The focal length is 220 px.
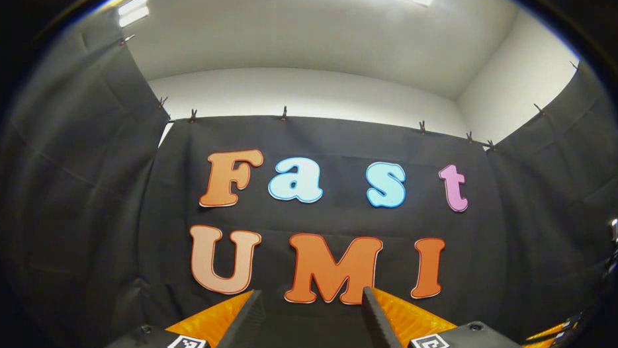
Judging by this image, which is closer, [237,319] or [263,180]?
[237,319]

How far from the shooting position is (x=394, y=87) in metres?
2.163

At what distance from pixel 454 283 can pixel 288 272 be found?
2.248 feet

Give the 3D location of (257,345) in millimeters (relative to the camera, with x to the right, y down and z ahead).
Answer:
(-191, 708, 514)

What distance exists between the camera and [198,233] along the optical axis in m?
0.717

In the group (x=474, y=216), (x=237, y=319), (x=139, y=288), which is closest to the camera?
(x=237, y=319)

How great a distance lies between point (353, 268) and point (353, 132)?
0.690 meters

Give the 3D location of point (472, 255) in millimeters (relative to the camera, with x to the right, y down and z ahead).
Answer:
(713, 373, 641)

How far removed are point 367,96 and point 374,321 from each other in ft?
7.709

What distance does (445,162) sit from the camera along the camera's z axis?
2.883 ft

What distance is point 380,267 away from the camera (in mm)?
656

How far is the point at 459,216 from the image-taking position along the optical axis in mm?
736

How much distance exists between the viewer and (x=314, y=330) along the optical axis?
1.822ft

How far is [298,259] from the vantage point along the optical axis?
2.211 ft

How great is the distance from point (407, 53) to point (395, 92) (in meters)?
0.580

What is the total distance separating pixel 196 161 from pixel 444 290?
1276 mm

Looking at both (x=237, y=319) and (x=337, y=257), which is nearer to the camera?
(x=237, y=319)

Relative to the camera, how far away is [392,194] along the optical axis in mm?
800

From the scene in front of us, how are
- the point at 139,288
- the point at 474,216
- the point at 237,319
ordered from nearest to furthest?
the point at 237,319, the point at 139,288, the point at 474,216

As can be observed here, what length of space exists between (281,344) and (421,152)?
1117 mm

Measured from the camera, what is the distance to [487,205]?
73.5cm

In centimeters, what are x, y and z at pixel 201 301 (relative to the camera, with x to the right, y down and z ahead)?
(-42.3, 55.0, 60.1)

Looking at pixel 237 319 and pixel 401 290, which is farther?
pixel 401 290
